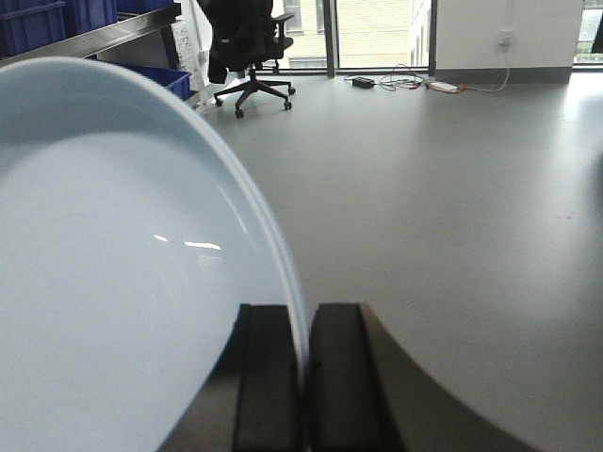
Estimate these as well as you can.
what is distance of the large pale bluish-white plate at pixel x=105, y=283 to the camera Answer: About 0.156 m.
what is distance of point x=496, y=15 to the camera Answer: About 3.319 m.
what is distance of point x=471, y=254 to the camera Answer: About 1.713 m.
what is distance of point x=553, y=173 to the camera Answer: About 2.170 m.
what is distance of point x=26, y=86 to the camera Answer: About 0.145 m.
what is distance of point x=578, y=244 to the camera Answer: About 1.704 m.
